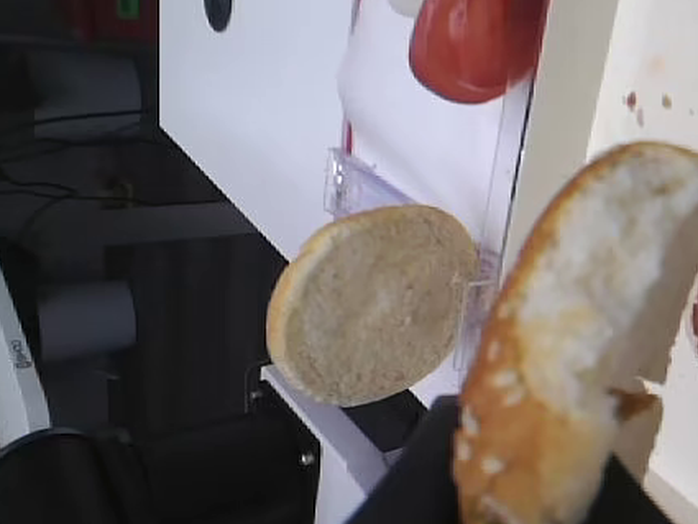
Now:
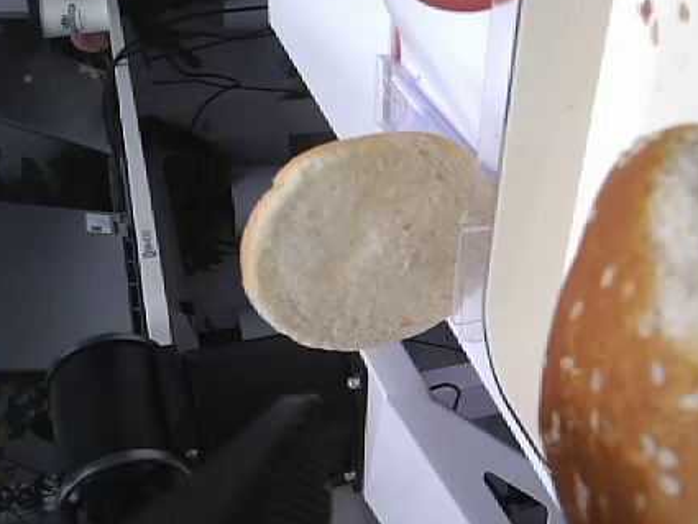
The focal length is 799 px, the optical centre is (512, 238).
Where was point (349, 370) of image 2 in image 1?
[299, 450]
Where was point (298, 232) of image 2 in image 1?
[322, 293]
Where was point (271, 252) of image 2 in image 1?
[299, 311]
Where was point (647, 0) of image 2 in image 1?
[632, 93]
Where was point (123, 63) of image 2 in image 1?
out of view
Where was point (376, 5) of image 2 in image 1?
[322, 105]
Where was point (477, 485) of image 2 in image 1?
out of view
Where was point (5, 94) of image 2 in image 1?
out of view
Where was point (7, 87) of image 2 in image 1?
out of view
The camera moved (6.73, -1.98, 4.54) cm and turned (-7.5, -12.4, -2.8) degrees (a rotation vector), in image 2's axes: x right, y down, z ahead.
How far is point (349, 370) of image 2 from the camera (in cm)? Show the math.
Same point in image 1: (299, 450)
Lens distortion: small
Corrected for the turn = (299, 450) rotated by (7.5, 12.4, 2.8) degrees = (473, 330)
Shift in x = 473 - 349 = 124 px
Pixels from centre = 473 - 512 = -39 px
Depth = (focal length * move right - pixels from centre * move ahead) / shift = (799 * 6.73 - (-39) * 4.54) / 124 = (5377.27 - (-177.06)) / 124 = 5554.33 / 124 = 44.8 cm
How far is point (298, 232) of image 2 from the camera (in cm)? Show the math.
Same point in image 1: (322, 293)
Lens distortion: small
Corrected for the turn = (322, 293) rotated by (7.5, 12.4, 2.8) degrees = (499, 183)
Shift in x = 499 - 298 = 201 px
Pixels from centre = 499 - 512 = -13 px
Depth = (focal length * move right - pixels from centre * move ahead) / shift = (799 * 6.73 - (-13) * 4.54) / 201 = (5377.27 - (-59.02)) / 201 = 5436.29 / 201 = 27.0 cm
